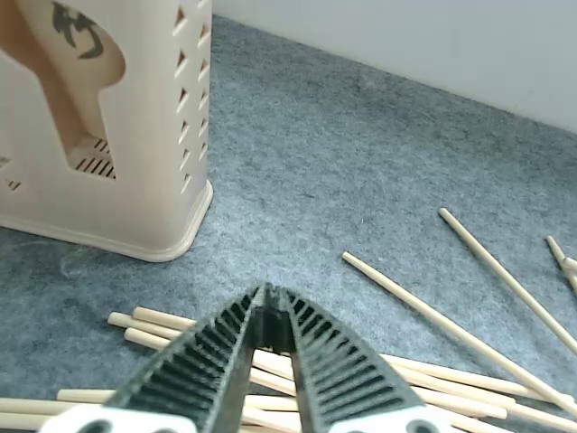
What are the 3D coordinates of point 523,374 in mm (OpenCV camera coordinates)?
(119, 80, 203)

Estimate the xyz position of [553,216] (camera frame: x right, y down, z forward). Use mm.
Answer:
(203, 0, 307)

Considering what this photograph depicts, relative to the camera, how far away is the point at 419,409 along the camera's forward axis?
7.3 centimetres

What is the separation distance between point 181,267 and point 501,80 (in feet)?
1.17

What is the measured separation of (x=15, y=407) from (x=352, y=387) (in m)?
0.15

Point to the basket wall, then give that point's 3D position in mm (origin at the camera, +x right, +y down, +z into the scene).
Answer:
[153,136], at (-54, -32, 166)

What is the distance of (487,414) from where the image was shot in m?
0.19

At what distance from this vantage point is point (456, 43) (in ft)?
1.27

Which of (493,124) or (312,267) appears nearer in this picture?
(312,267)

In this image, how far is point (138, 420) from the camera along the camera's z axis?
0.07m

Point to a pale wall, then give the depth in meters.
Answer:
(407, 45), 0.405 meters

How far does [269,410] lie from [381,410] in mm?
120

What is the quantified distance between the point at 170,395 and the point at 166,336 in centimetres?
12.1

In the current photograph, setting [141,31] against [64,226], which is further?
[64,226]

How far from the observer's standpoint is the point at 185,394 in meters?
0.08

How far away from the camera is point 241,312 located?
0.11 m

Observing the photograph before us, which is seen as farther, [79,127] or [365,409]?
[79,127]

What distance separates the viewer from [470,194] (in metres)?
0.31

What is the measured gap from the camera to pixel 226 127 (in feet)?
1.04
